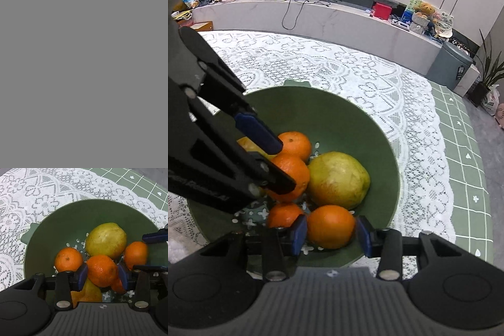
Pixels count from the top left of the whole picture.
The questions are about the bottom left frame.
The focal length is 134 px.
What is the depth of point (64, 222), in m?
0.201
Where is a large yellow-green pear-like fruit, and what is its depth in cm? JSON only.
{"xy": [106, 240], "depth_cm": 19.6}
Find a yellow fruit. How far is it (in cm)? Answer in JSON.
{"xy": [91, 290], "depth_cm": 16.3}
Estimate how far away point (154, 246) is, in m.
0.204
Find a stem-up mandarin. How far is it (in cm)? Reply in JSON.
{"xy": [68, 259], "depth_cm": 19.2}
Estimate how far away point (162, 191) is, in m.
0.386
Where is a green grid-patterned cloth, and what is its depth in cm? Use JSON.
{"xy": [120, 174], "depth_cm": 38.8}
